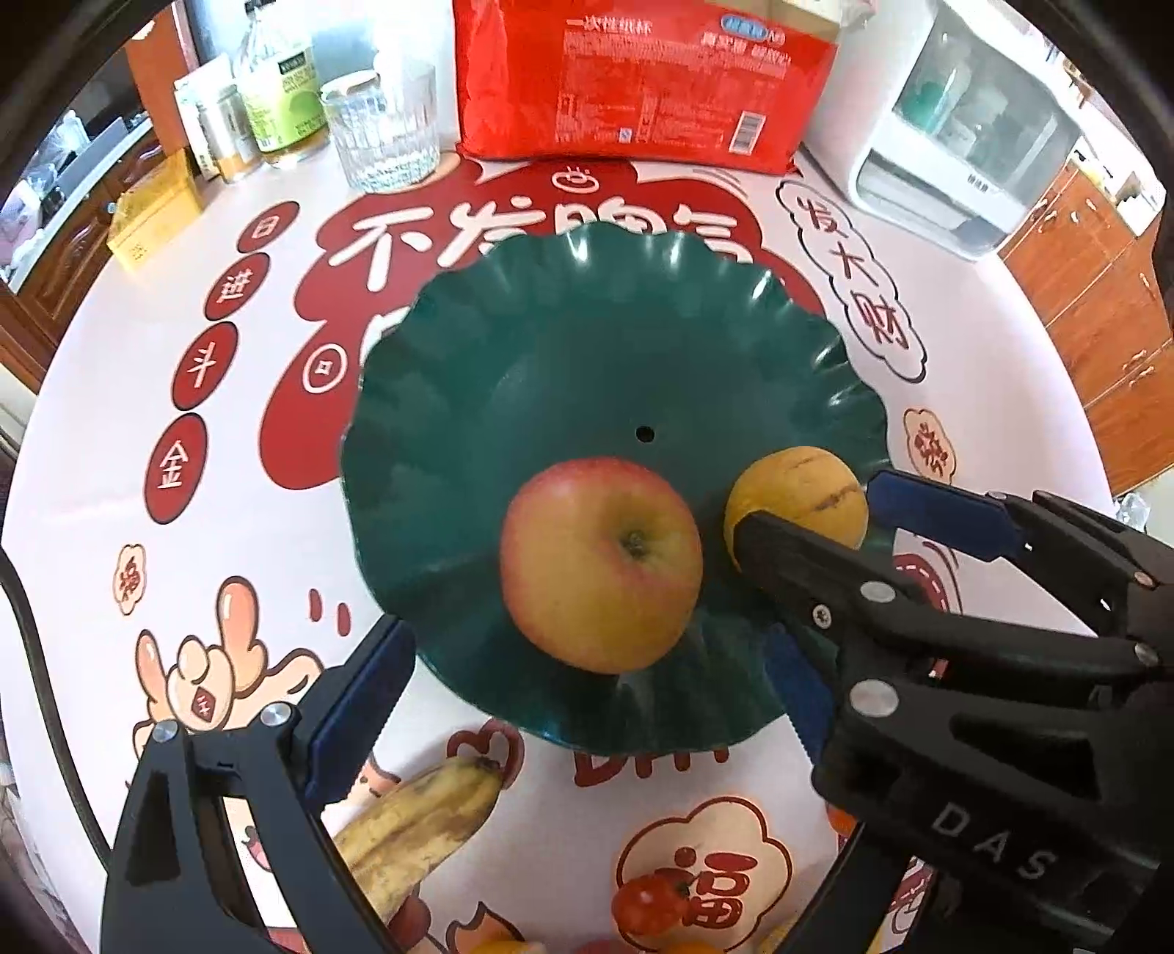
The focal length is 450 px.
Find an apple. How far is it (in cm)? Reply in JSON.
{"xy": [601, 544], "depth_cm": 11.5}
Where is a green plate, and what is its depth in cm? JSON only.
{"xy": [527, 359], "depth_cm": 19.3}
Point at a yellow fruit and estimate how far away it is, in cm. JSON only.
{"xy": [808, 488], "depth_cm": 13.3}
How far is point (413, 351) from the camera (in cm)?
17.4
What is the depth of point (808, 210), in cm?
28.4
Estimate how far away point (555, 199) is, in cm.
25.1
